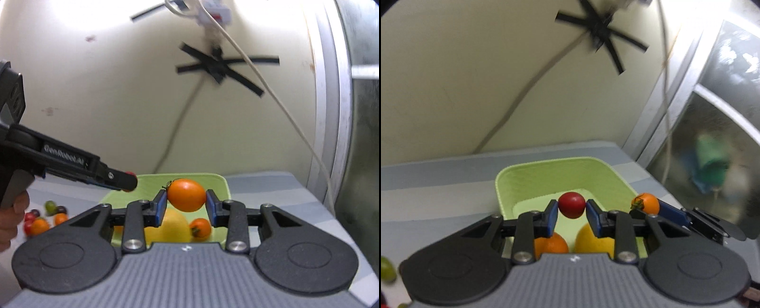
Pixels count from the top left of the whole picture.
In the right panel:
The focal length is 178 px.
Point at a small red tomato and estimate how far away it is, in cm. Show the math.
Pixel: (572, 204)
Opposite edges: (571, 191), (571, 219)
Apparent size = 219 - 191 = 28 px
Physical size ~ 2.3 cm
Distance = focal length * physical size / apparent size = 178 * 2.3 / 28 = 14.6 cm
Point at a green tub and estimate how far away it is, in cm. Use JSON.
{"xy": [547, 175], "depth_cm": 24.0}
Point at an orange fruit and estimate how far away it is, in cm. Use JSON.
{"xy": [551, 244], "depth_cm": 15.0}
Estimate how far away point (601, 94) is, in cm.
35.8
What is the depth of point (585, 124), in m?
0.396
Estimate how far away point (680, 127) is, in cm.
43.6
